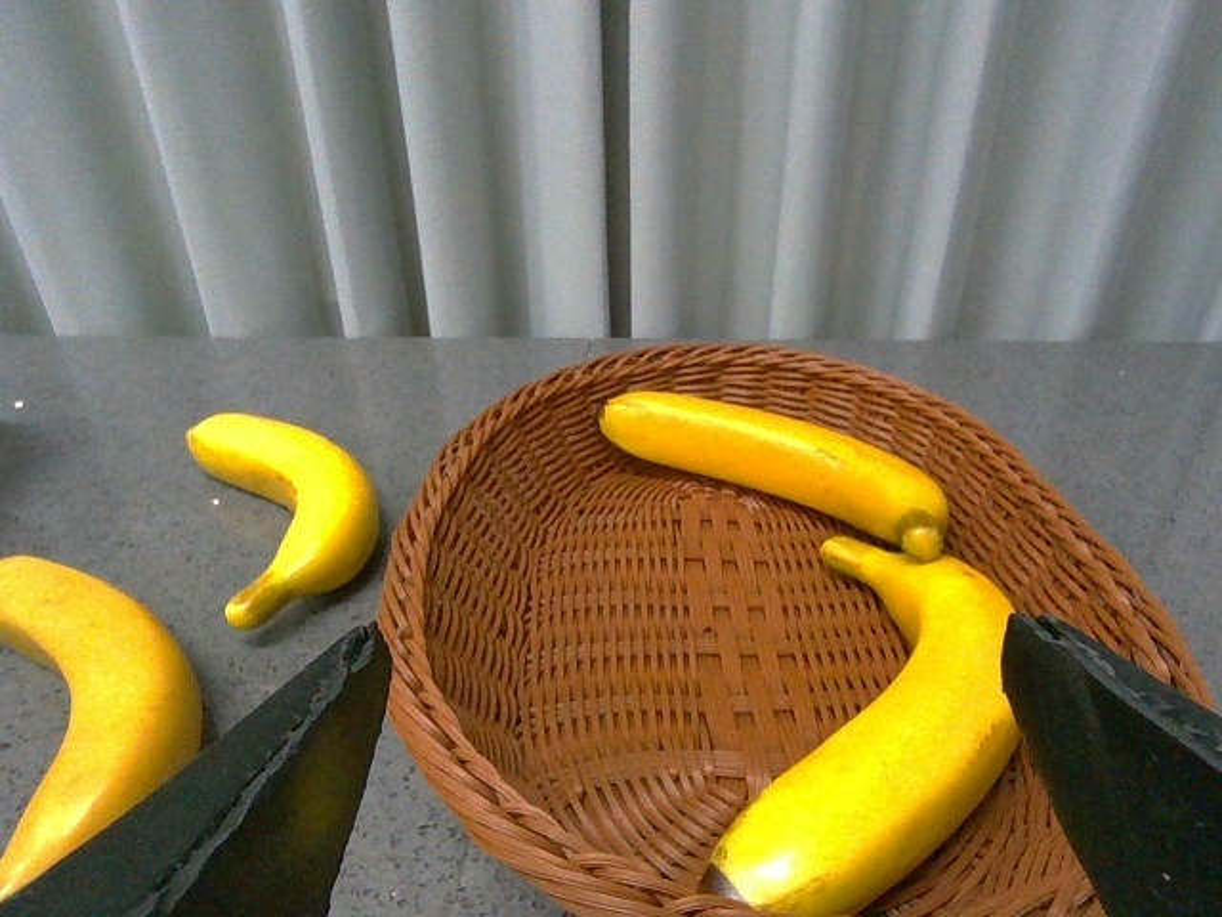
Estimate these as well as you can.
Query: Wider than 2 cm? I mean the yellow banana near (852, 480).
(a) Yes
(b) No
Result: (a)
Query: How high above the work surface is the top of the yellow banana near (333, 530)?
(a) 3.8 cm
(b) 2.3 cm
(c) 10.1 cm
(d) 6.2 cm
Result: (a)
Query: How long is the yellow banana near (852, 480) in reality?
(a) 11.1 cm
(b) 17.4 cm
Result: (b)
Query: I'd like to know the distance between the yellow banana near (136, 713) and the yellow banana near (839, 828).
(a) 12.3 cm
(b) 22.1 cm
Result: (b)
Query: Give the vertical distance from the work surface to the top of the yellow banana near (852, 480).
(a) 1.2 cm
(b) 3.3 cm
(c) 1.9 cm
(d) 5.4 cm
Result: (d)
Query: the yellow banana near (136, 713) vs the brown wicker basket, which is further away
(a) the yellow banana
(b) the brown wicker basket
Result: (b)
